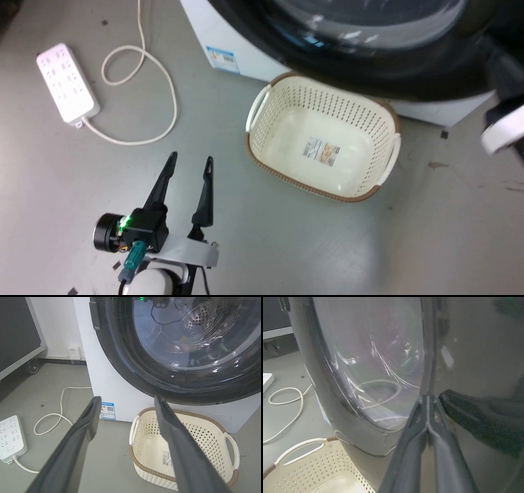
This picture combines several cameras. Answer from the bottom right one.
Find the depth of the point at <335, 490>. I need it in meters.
0.532 meters
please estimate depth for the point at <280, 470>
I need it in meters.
0.443 meters
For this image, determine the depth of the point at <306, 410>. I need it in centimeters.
78.3 centimeters
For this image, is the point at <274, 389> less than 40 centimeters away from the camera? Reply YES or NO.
NO
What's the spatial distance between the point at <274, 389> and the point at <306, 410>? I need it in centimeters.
22.9 centimeters
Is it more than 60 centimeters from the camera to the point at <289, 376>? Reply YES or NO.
YES
